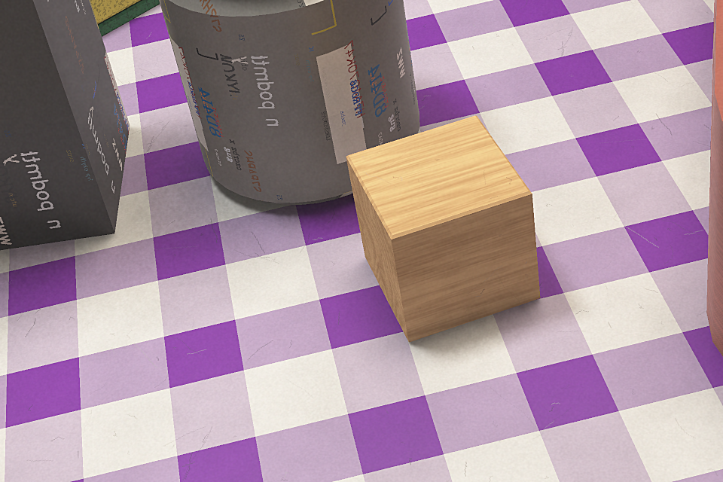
Find the depth of the cube at (x=446, y=227).
389 mm
For point (x=114, y=43) and point (x=384, y=293), how much farther from the camera is the first?
147 mm
Which is further off, point (x=506, y=160) or point (x=350, y=191)?
point (x=350, y=191)
